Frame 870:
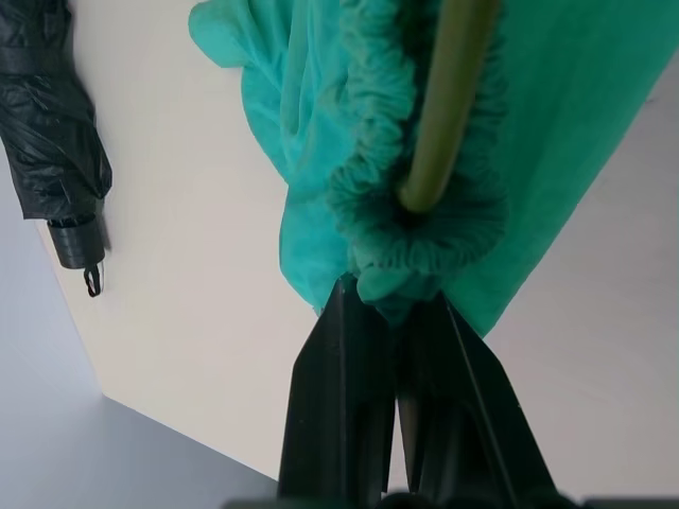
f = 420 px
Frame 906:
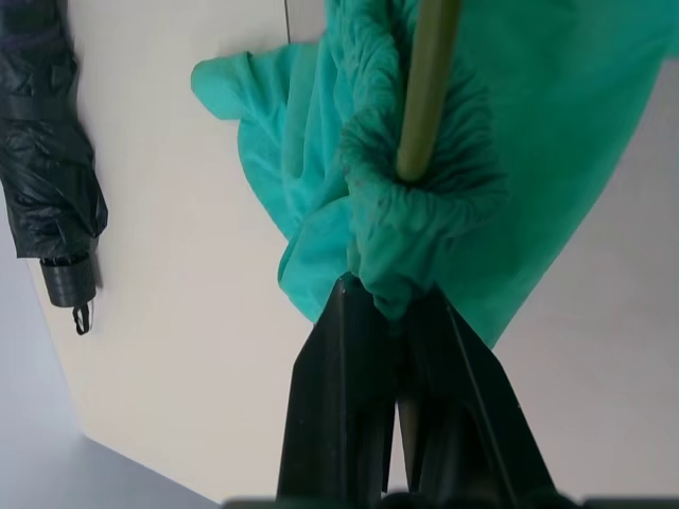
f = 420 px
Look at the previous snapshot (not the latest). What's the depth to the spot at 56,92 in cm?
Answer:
31.9 cm
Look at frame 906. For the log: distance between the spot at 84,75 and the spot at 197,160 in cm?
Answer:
13.3 cm
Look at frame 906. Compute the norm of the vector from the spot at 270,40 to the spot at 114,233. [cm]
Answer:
24.2 cm
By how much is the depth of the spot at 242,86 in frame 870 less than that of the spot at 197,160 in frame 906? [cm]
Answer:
5.9 cm
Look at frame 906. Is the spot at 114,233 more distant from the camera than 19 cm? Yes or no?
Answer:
yes
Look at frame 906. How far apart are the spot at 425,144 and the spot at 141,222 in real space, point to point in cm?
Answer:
34.6 cm
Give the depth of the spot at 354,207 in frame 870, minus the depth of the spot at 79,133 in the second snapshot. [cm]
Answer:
-28.0 cm
